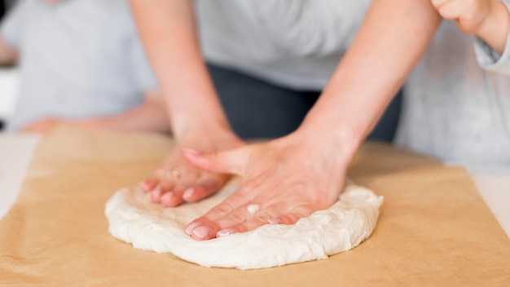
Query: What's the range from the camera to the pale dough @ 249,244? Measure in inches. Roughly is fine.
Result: Roughly 38 in.
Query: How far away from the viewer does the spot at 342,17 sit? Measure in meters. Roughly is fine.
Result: Looks like 1.36 m.
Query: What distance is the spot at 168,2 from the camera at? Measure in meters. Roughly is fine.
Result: 1.28 m.
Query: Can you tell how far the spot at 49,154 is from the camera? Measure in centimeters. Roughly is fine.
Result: I'd estimate 134 cm.
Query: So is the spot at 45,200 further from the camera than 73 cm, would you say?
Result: Yes
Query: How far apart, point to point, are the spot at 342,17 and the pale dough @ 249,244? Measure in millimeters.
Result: Just about 495 mm.
